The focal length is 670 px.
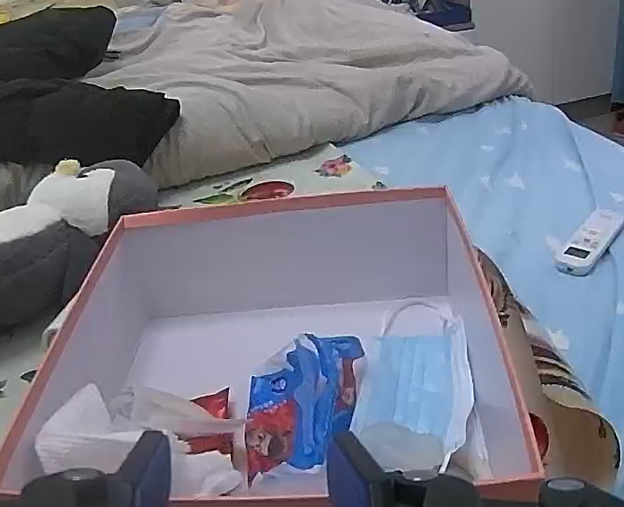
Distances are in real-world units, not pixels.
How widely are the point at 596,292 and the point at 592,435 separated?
27.9 centimetres

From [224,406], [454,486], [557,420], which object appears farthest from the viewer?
[224,406]

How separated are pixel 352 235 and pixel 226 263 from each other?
4.72 inches

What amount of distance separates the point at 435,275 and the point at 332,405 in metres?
0.215

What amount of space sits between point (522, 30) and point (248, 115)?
1.533 meters

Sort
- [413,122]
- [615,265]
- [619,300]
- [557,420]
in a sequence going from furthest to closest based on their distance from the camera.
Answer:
[413,122] → [615,265] → [619,300] → [557,420]

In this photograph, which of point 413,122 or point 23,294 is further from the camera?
point 413,122

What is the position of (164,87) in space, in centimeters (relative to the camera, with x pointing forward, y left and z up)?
(96.5, 21.7, 25.2)

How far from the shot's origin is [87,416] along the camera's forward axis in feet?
1.448

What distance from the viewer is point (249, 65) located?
3.580 ft

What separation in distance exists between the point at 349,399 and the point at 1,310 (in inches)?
14.12

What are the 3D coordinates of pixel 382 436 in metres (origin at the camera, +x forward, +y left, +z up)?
(0.436, -0.049, -0.122)

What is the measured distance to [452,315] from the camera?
600 mm

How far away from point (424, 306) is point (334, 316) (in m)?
0.085

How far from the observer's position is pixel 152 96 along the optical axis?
0.834 meters

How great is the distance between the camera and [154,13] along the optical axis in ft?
4.258

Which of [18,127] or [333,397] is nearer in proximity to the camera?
[333,397]

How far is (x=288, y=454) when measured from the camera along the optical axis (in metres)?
0.463

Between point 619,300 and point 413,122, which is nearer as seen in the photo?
point 619,300

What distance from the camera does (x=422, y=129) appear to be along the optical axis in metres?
0.997

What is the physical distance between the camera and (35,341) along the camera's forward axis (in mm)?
640

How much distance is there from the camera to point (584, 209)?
2.478 ft

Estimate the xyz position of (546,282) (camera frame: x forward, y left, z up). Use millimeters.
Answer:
(640, -235, -26)
